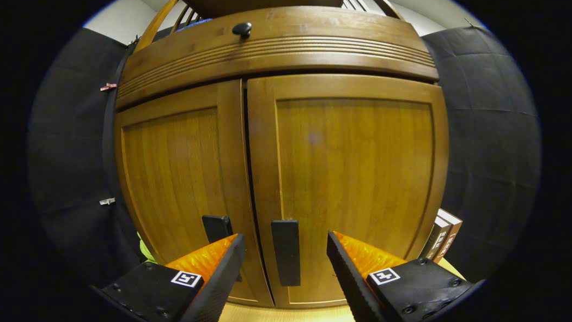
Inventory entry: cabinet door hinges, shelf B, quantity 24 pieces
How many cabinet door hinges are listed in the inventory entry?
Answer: The entry lists 24 cabinet door hinges.
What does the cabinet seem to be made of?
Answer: Wood
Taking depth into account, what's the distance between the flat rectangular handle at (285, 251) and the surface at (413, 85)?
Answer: 30.2cm
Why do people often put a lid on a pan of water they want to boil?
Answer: A lid keeps the heat in, so the water boils sooner.
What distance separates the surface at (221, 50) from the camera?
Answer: 17.9cm
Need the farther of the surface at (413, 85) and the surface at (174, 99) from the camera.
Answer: the surface at (174, 99)
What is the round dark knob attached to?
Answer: The panel above the two doors
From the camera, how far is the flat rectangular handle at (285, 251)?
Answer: 20.2cm
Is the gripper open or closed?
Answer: Open
